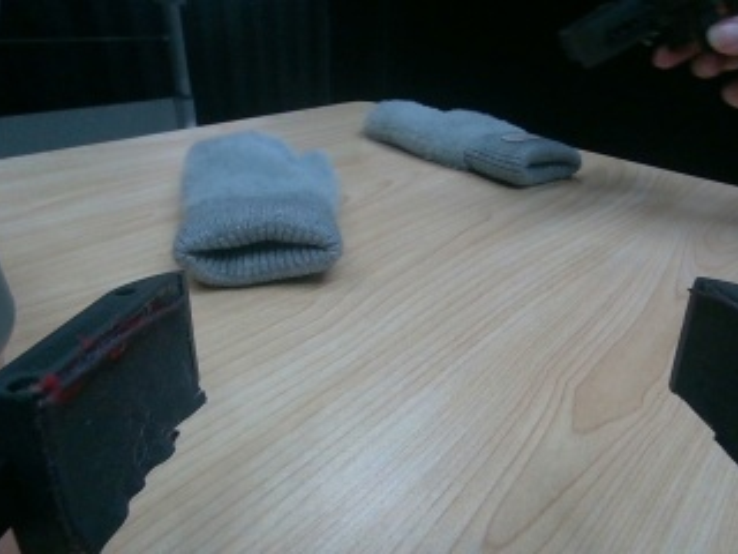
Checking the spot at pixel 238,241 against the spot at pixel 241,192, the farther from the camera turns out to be the spot at pixel 241,192.
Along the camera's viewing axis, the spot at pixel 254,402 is 18 centimeters out.
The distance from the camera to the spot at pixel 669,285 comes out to 27 centimeters.
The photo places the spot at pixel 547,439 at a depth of 17 centimeters.
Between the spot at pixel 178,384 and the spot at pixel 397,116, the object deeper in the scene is the spot at pixel 397,116.
